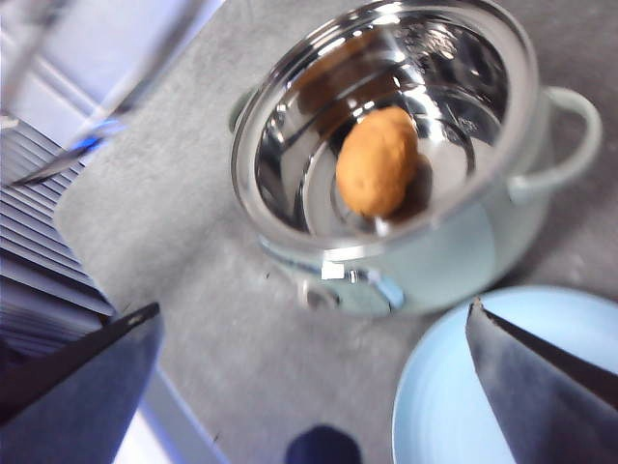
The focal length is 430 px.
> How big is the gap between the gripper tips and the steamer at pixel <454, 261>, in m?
Around 0.183 metres
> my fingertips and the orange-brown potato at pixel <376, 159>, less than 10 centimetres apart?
No
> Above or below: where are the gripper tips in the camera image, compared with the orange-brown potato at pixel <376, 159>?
Below
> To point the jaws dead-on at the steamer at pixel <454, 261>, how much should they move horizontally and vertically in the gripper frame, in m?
Right: 0.092 metres; down: 0.052 metres
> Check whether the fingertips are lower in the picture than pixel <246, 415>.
No
